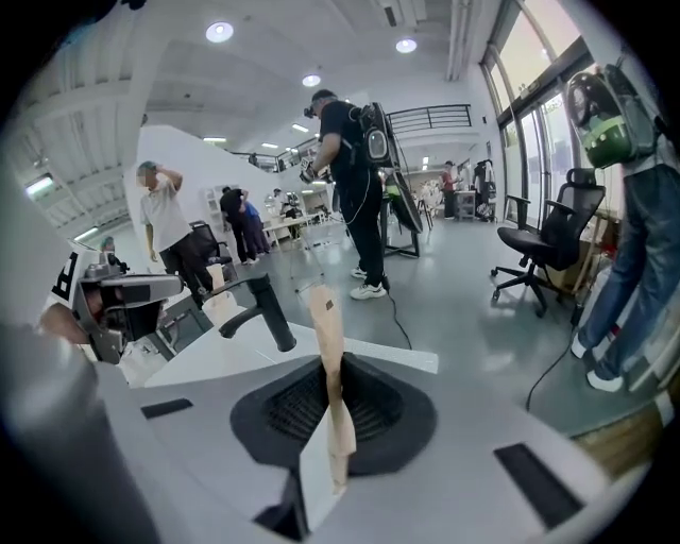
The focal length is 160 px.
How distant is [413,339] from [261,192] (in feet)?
16.345

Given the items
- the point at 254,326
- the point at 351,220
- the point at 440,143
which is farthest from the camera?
the point at 440,143

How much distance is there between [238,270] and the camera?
9.069 ft

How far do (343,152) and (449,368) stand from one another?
1291 millimetres

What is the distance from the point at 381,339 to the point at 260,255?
3.459 metres

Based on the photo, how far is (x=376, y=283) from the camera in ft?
4.069

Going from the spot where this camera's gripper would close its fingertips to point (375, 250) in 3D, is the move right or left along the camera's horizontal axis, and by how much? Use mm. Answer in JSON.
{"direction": "right", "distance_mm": 264}

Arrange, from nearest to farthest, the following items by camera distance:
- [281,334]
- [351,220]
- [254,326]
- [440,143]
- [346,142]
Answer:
[281,334], [254,326], [346,142], [351,220], [440,143]

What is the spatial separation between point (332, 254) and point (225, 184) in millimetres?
3232

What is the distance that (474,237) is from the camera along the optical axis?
2167mm

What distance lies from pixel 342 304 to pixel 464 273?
1.197 m

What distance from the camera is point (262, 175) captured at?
406.9 cm

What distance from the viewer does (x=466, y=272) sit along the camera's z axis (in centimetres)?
131.4

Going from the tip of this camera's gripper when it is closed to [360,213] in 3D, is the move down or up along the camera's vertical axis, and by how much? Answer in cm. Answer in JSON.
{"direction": "up", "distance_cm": 46.7}

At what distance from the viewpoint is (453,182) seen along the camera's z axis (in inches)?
129.81

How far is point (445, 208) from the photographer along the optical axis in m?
3.723

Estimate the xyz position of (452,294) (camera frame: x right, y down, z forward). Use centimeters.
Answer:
(87.5, 13.4, 109.6)

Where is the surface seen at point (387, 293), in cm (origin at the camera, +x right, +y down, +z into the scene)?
(39.4, 13.3, 128.6)

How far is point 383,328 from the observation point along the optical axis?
960 millimetres

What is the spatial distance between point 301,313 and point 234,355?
0.931 metres

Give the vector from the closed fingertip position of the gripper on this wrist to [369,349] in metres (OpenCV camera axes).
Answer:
(0.065, 0.086, 0.188)

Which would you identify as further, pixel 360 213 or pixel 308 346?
pixel 360 213

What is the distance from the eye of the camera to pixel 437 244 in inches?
83.41

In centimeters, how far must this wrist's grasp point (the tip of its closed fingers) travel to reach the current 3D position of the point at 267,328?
37.0

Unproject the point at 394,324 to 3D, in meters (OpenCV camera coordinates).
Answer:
(0.352, 0.299, 0.970)

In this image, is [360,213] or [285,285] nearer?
[360,213]
